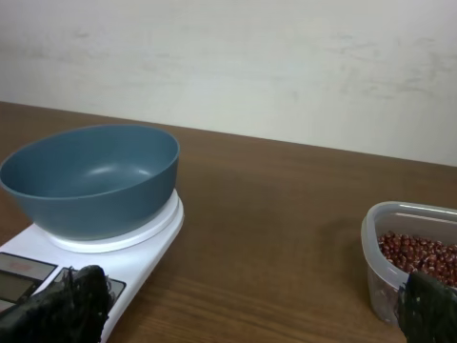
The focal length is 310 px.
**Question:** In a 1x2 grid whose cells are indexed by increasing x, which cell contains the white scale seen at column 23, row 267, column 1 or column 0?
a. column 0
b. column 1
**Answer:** a

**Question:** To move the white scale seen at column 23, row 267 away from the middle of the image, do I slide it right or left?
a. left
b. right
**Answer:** a

